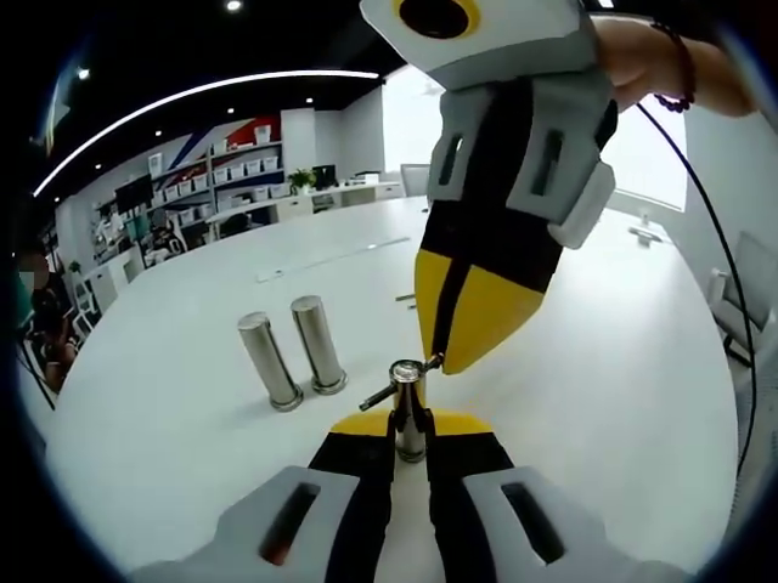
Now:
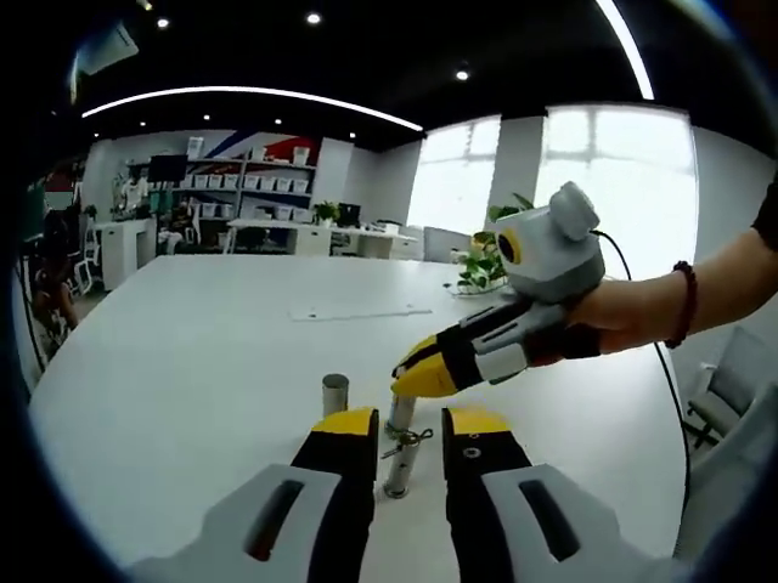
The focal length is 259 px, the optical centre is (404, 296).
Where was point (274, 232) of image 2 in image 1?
[255, 215]
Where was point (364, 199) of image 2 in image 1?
[337, 158]
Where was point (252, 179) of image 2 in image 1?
[221, 172]
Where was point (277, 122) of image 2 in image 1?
[230, 111]
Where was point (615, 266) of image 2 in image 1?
hidden
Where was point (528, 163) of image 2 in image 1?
hidden
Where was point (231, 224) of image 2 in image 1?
[211, 220]
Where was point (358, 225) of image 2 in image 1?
[336, 183]
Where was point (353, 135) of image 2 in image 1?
[310, 100]
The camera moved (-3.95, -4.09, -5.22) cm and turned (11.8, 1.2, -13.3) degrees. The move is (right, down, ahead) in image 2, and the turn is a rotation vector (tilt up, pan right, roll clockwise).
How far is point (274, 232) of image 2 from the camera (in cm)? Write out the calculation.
Match in image 1: (255, 215)
Lens distortion: too large to triangulate
Depth ≈ 381.9 cm
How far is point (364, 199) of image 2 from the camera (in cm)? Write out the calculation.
Match in image 1: (337, 158)
Lens distortion: too large to triangulate
Depth ≈ 579.4 cm
